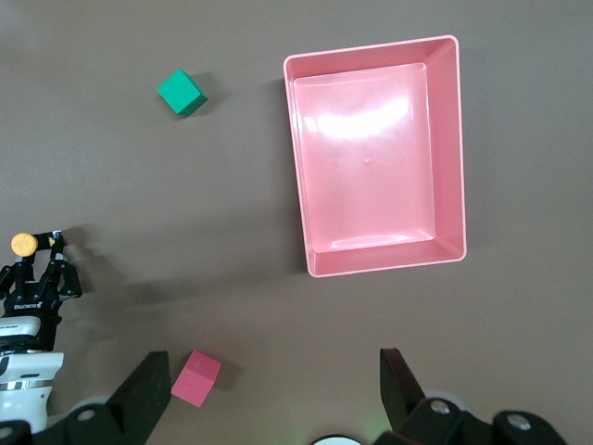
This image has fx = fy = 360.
The estimated depth of the pink bin from the camera is 0.60 m.
The pink cube at (x=192, y=387) has a width of 0.06 m.
To grasp the green cube at (x=183, y=96), the gripper must open about 0.05 m.
Between the green cube at (x=183, y=96) and the pink cube at (x=192, y=387), the distance is 0.49 m.
Comparing how far the green cube at (x=183, y=96) and the pink cube at (x=192, y=387) are from the camera, the farther is the pink cube.
